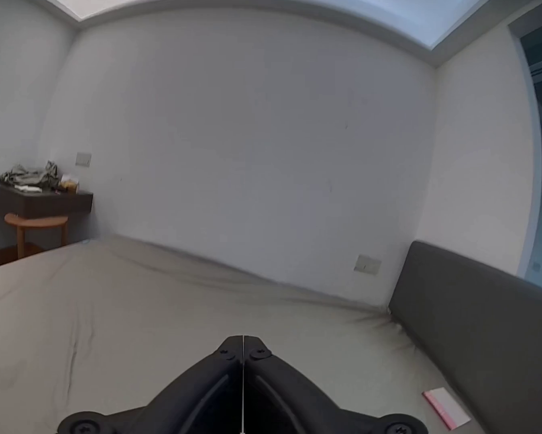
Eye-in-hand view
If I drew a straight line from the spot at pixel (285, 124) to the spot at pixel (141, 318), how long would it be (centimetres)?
It's about 126 centimeters.
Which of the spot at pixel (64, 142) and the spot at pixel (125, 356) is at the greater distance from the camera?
The spot at pixel (64, 142), by depth.
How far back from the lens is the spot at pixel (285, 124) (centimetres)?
It's roughly 133 centimeters from the lens.
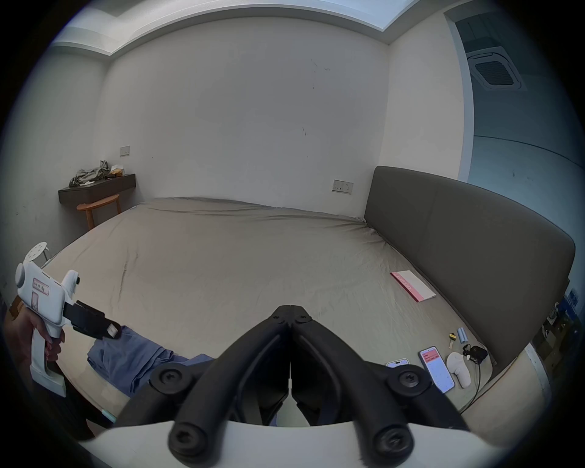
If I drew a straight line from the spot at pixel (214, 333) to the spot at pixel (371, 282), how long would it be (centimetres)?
It's about 60 centimeters.
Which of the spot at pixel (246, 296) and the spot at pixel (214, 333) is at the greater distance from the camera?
The spot at pixel (246, 296), by depth.
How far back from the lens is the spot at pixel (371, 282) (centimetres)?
It's roughly 65 centimeters from the lens.
